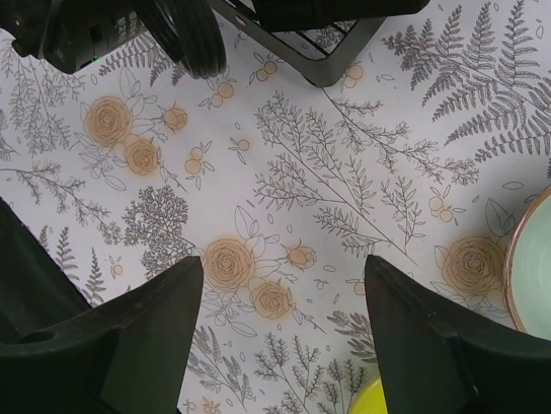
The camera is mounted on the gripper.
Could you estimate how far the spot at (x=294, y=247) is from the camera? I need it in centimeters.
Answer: 28.3 centimeters
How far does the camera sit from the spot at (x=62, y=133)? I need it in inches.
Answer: 12.7 inches
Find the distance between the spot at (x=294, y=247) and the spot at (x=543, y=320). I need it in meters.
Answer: 0.157 meters
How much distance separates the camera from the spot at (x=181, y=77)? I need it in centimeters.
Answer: 30.0 centimeters
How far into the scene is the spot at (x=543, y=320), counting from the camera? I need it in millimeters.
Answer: 219 millimeters
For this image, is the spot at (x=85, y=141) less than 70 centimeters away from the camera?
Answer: yes
